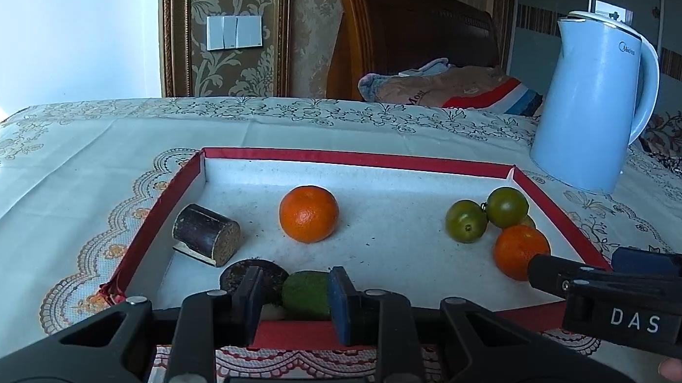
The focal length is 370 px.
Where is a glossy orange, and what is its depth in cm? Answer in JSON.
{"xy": [306, 209], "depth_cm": 25.2}
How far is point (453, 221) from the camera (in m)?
0.261
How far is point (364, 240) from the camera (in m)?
0.269
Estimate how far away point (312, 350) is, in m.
0.180
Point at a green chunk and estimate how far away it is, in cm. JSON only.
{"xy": [304, 293], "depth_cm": 18.2}
